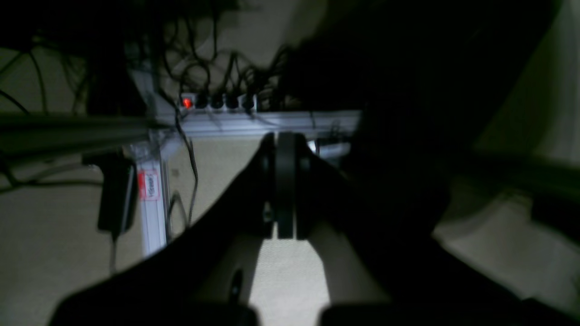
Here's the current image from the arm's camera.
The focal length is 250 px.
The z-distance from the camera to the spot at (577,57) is 31.3 centimeters.
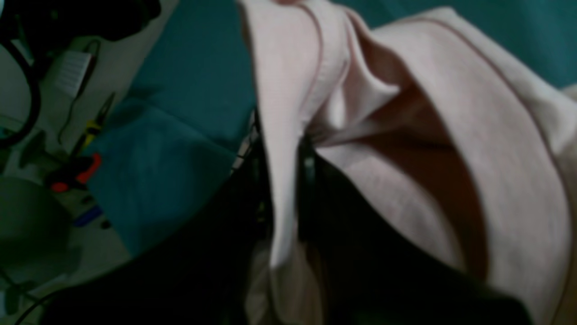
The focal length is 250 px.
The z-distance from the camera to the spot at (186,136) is 31.7 centimeters.
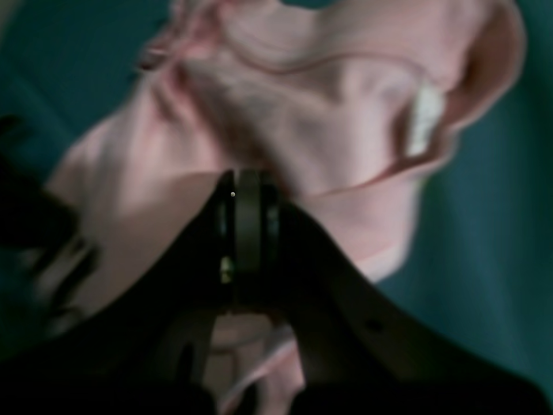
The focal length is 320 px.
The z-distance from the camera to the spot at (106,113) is 26.1 centimeters.
